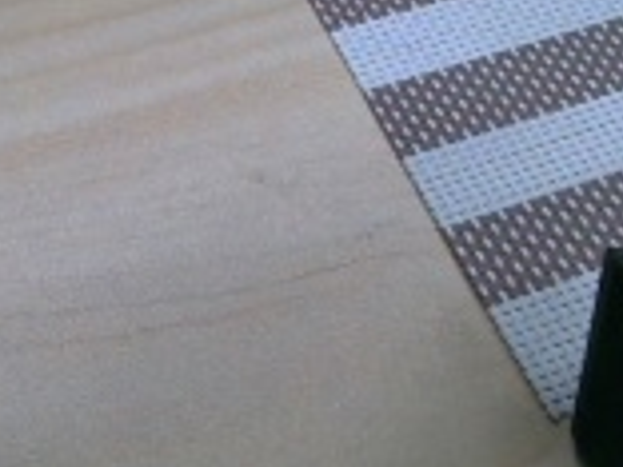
Q1. How far does the spot at pixel (477, 397) lie from the point of view of this shot in m?
A1. The camera is 0.106 m from the spot at pixel (477, 397).

Q2. Distance of the spot at pixel (65, 301) from the lens in m?
A2. Maybe 0.102 m.

Q3. Which is farther from the spot the photo was taken from, the spot at pixel (549, 149) or the spot at pixel (137, 437)?
A3. The spot at pixel (549, 149).

Q4. distance camera the spot at pixel (261, 301)
(in m)
A4. Maybe 0.107 m.

Q5. For this image, determine the depth of the spot at pixel (181, 321). (in m)
A5. 0.104 m from the camera.

